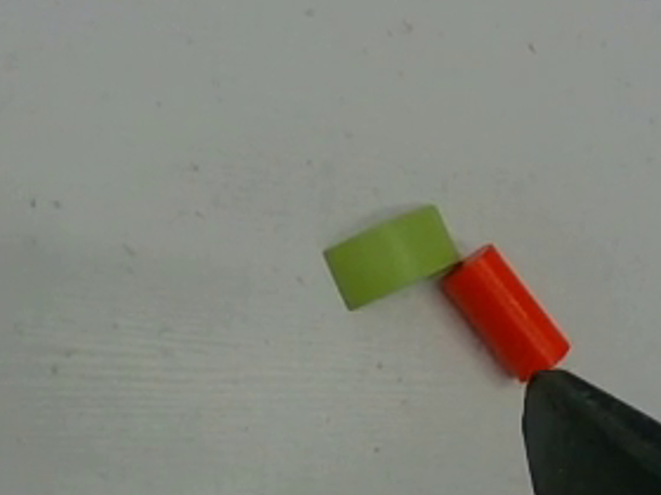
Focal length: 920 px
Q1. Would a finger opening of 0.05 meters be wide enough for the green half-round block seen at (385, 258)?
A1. Yes

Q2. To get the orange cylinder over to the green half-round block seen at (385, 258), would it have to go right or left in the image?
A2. Left

